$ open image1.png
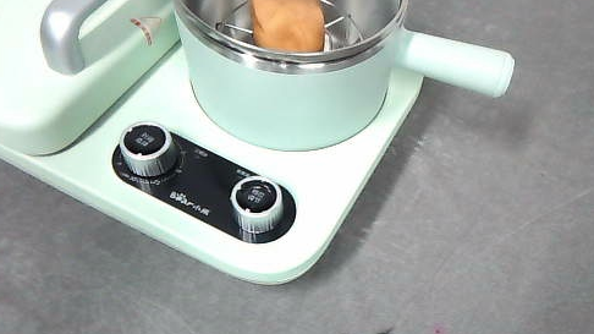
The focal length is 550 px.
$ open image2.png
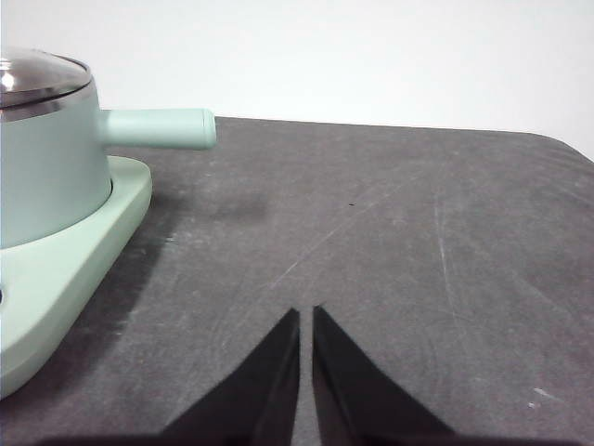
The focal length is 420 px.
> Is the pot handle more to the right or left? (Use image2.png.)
left
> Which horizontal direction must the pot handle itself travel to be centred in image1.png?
left
